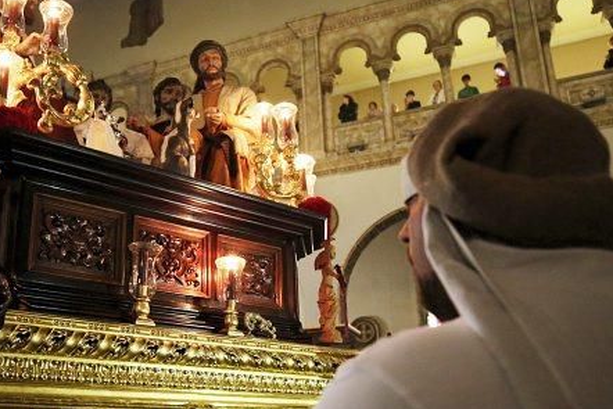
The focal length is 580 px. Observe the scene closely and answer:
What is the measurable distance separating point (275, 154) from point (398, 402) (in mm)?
2201

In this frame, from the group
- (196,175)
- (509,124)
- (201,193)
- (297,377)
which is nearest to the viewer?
(509,124)

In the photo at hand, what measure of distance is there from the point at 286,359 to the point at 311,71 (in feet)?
32.6

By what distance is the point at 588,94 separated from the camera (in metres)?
9.90

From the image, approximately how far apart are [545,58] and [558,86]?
488mm

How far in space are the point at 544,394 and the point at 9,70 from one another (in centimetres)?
214

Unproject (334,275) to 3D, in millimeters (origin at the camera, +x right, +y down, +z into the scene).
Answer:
(127, 340, 2798)

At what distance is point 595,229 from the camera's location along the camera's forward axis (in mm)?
758

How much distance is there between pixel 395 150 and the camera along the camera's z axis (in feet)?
33.3

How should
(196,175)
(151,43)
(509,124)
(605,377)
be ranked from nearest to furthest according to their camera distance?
(605,377) < (509,124) < (196,175) < (151,43)

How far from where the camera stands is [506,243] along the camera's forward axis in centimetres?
75

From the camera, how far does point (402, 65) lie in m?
14.1

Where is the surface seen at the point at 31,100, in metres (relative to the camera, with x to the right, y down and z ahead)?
(-1.07, -0.41, 2.18)

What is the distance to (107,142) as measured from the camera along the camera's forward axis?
8.35 ft

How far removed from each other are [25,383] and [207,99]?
2.24 m

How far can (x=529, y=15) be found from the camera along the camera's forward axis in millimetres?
10403

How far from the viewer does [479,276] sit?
714 mm

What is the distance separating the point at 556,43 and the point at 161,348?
14368 millimetres

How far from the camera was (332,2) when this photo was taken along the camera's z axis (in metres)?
11.6

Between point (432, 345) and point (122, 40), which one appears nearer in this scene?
point (432, 345)

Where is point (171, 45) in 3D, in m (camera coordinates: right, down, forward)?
(-2.88, -3.34, 12.33)

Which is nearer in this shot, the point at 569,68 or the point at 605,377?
the point at 605,377

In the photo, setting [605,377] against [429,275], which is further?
[429,275]
